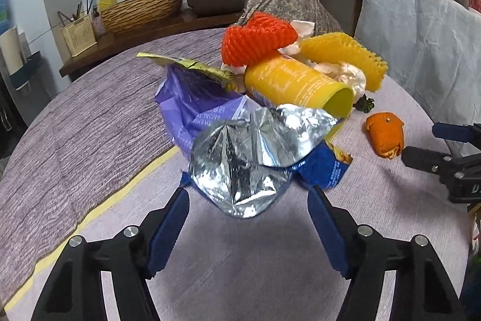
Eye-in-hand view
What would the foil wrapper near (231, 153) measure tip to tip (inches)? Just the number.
3.6

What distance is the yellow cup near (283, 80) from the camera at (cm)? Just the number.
20.1

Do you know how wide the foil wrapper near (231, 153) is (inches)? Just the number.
2.4

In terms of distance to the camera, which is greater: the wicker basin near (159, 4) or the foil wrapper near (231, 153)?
wicker basin

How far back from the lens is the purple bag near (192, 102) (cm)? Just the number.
20.6

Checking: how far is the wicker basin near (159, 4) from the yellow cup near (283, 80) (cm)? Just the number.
71.3

